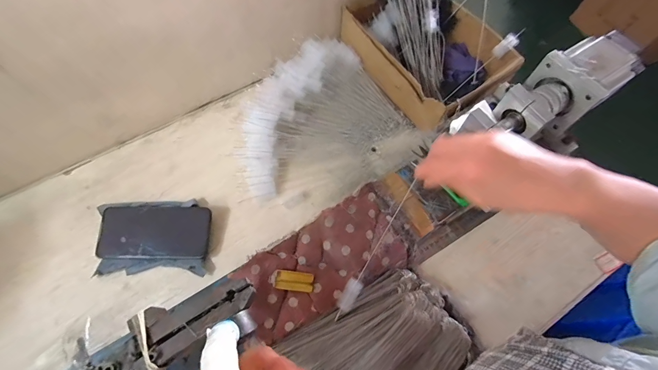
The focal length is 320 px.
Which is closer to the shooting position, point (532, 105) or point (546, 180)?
point (546, 180)

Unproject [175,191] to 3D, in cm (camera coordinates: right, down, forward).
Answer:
(-25.6, 1.1, 53.0)

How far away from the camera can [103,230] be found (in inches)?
18.67

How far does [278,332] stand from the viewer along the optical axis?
390 millimetres

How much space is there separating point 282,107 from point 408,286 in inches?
13.24

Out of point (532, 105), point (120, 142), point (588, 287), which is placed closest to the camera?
point (532, 105)

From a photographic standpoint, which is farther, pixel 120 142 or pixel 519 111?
pixel 120 142

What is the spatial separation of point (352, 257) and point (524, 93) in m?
0.301

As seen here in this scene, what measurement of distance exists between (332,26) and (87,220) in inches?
21.78

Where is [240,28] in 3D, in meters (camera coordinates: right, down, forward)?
(-0.148, -0.262, 0.529)

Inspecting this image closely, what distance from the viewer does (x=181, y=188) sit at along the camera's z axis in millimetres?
535

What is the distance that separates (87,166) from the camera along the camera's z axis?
0.539 meters

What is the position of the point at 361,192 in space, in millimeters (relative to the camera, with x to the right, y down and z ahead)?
(46, 10, 459)

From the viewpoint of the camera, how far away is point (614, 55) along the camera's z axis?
41.4 centimetres

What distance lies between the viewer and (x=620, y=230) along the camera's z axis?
0.974ft

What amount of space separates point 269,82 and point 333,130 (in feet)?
0.451

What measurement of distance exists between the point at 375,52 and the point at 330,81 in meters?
0.092

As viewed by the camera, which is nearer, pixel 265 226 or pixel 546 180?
pixel 546 180

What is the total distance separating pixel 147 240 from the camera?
1.550ft

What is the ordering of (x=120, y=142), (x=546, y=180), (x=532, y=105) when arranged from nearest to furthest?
(x=546, y=180), (x=532, y=105), (x=120, y=142)

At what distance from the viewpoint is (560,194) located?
0.274 m

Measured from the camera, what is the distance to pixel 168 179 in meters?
0.570

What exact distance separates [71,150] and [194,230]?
245 mm
